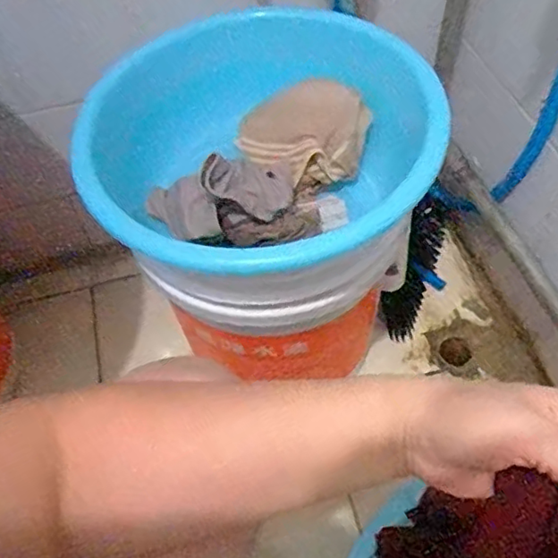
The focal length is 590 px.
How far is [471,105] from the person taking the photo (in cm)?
83.1

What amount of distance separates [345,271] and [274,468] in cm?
25.2

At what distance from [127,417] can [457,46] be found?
2.234ft

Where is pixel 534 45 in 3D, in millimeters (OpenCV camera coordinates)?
(326, -299, 753)

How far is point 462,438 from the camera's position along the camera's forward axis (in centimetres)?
26.1

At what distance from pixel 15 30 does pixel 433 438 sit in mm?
691

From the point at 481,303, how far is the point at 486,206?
0.597 ft

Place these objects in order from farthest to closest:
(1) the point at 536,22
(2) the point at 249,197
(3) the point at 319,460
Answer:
(1) the point at 536,22 > (2) the point at 249,197 > (3) the point at 319,460

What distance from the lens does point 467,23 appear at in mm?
763

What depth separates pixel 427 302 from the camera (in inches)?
36.58

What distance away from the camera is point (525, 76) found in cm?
77.8

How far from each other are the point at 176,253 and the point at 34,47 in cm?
45.5

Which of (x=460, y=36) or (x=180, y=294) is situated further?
(x=460, y=36)

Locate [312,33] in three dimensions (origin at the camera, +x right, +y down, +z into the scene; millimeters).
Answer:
(37, -271, 650)

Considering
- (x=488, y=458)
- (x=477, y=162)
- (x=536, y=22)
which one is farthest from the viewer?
(x=477, y=162)

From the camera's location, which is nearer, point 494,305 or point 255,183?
point 255,183

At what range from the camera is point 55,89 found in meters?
0.831

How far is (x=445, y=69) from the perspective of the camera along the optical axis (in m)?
0.810

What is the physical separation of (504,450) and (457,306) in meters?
0.684

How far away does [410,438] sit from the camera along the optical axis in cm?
28.8

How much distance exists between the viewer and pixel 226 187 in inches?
21.67

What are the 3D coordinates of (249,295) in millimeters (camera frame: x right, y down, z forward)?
(-26, 15, 534)

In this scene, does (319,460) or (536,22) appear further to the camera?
(536,22)
